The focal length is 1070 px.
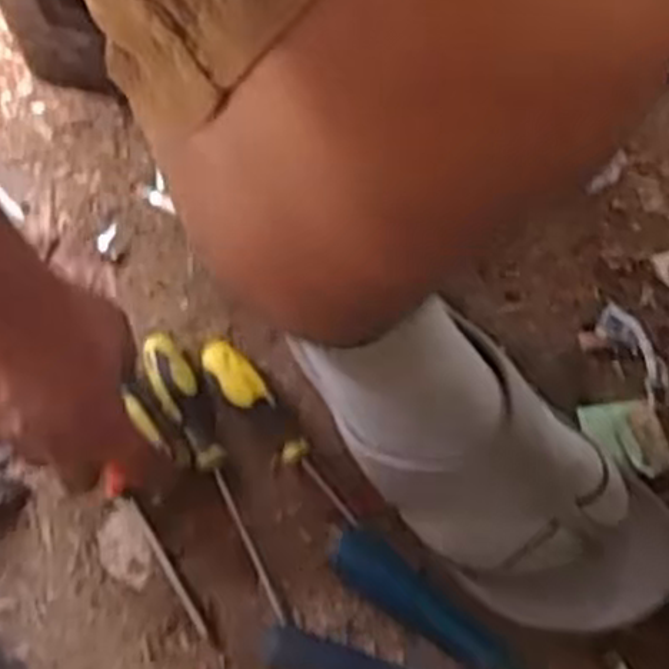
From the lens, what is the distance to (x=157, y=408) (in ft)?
2.047

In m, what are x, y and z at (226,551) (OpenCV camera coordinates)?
(-0.058, 0.117, 0.606)

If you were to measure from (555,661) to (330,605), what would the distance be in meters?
0.124

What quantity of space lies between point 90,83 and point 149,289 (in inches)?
5.92

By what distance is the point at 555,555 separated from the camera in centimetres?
56.9

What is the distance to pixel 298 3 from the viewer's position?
0.563 feet

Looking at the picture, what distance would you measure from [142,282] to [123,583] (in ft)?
0.587

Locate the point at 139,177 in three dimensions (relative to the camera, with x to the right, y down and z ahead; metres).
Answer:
(-0.125, -0.101, 0.687)

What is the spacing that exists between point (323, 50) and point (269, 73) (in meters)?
0.014

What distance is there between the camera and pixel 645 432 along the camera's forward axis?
62.9 centimetres

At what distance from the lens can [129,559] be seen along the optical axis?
60.9 centimetres

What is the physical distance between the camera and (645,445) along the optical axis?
2.057 feet

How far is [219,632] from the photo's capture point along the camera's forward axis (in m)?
0.593

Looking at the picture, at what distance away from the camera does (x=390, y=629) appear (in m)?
0.597

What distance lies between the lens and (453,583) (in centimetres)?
60.3

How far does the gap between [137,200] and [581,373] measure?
0.297 meters

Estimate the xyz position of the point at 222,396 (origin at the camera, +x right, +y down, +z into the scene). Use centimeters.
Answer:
(-6.4, 3.5, 63.1)
